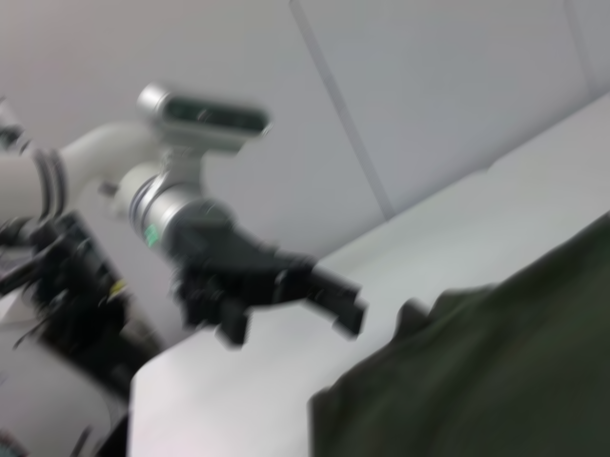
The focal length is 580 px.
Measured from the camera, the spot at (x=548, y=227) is 63.2 centimeters away.
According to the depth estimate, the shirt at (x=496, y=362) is 46.7 centimeters from the camera.
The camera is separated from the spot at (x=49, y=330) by 154.7 centimeters.
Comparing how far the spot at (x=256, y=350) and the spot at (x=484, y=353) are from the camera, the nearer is the spot at (x=484, y=353).
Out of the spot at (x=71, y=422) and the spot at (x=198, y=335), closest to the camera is the spot at (x=198, y=335).
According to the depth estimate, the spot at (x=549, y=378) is 42.7 centimeters from the camera.
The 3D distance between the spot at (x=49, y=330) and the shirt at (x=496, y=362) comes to 137.9 centimeters.
